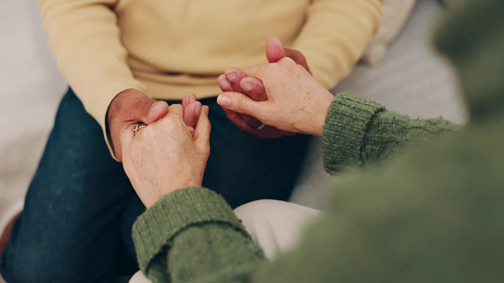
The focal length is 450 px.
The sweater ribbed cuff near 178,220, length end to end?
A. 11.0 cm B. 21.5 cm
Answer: A.
